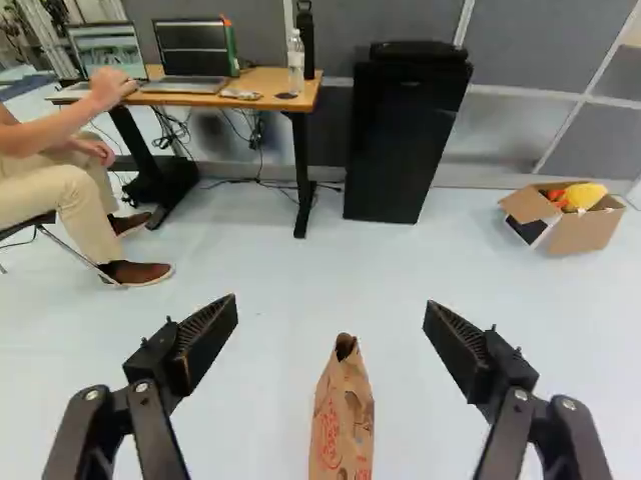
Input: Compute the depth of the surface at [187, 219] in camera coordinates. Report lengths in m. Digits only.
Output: 1.442
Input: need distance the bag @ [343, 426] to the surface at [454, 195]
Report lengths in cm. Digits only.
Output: 160.3
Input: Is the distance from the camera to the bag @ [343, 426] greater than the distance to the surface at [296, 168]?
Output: no
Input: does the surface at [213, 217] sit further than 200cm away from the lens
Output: no
